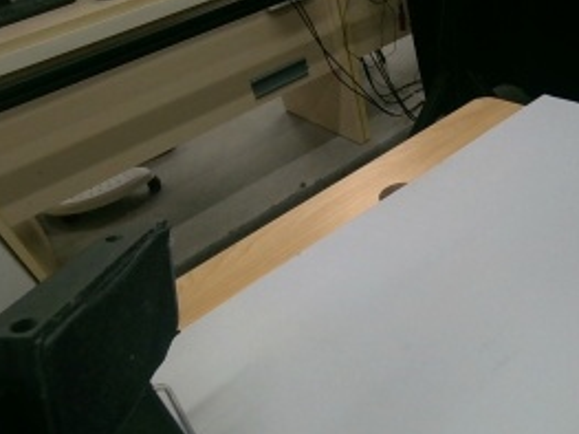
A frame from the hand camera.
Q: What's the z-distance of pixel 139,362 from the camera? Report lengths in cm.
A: 8.4 cm
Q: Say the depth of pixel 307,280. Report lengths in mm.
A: 446 mm
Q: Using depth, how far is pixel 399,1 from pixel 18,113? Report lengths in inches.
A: 48.2 in
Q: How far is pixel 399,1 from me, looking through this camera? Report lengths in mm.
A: 1631 mm
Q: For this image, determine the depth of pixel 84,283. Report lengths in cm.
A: 7.3 cm
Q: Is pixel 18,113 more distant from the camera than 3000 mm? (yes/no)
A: no
